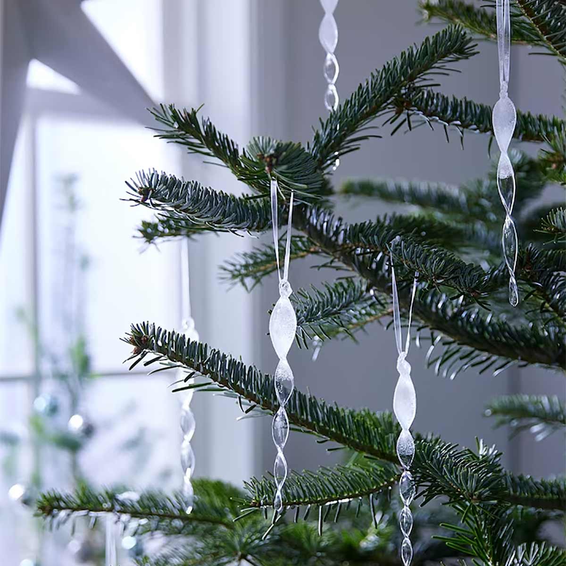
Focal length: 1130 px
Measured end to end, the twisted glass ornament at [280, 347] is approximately 20.3 centimetres.
